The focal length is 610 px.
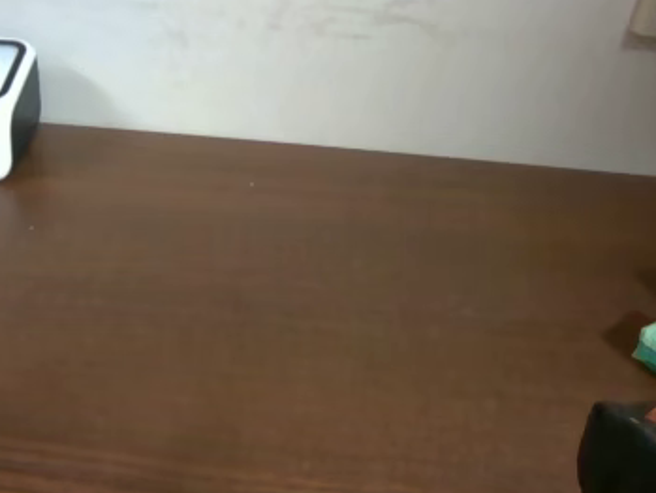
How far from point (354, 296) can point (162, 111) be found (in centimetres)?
31.4

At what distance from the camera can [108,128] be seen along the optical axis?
0.61m

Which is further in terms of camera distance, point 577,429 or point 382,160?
point 382,160

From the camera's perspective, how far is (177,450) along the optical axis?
0.29 meters

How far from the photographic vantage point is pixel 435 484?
11.95 inches

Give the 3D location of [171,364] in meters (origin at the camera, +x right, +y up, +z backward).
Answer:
(-0.089, -0.066, -0.342)

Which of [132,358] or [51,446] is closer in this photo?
[51,446]

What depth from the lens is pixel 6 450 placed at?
0.28 metres

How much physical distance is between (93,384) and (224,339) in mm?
81

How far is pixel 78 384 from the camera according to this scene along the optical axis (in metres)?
0.32

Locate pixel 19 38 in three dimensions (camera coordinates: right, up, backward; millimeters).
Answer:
(-301, 203, -555)

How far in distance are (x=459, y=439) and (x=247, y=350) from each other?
12.5cm

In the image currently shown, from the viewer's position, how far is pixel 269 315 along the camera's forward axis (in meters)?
0.39

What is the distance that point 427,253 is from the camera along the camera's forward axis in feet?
1.59

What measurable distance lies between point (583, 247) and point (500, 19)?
0.753ft

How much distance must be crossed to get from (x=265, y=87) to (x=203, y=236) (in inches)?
8.29

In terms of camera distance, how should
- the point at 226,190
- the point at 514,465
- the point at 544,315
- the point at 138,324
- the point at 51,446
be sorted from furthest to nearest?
1. the point at 226,190
2. the point at 544,315
3. the point at 138,324
4. the point at 514,465
5. the point at 51,446

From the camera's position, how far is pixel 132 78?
0.59 meters

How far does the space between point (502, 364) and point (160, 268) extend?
23.0 centimetres

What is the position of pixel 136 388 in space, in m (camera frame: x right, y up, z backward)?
(-0.103, -0.076, -0.323)

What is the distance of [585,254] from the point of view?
20.40 inches

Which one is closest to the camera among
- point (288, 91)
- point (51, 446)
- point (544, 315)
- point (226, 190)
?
point (51, 446)

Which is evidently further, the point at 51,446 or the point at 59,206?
the point at 59,206
